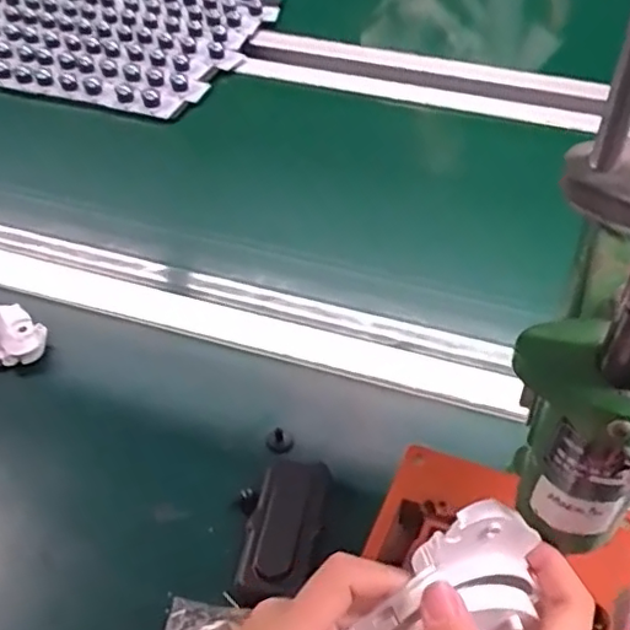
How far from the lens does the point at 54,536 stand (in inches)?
19.13

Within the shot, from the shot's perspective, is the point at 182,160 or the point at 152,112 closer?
the point at 152,112

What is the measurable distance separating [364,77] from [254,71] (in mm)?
141

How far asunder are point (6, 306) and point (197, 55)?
45.7cm

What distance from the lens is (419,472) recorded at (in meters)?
0.424

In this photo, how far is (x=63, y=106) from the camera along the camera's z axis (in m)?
0.880

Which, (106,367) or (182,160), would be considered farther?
(182,160)

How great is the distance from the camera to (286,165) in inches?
39.48

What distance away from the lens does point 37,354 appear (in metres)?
0.582

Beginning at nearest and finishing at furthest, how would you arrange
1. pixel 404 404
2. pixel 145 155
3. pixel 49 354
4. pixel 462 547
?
1. pixel 462 547
2. pixel 404 404
3. pixel 49 354
4. pixel 145 155

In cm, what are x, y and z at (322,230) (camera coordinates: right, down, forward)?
(1.5, -13.3, 112.5)

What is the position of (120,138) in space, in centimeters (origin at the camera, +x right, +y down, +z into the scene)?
(-24.3, -22.1, 92.6)

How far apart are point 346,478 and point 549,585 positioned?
0.801 ft

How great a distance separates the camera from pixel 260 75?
923mm

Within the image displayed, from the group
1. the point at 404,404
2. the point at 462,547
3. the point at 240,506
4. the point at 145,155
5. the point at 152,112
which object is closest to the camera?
the point at 462,547

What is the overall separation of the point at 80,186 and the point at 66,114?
6.55 inches

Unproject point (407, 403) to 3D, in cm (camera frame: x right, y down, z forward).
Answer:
(7.4, 7.1, 54.1)

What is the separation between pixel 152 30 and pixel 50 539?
2.298 feet

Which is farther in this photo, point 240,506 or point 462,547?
point 240,506

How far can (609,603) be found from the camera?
1.178 feet

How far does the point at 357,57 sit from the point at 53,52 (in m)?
0.382

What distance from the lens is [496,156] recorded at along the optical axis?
1033mm

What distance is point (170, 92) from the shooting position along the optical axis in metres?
0.871
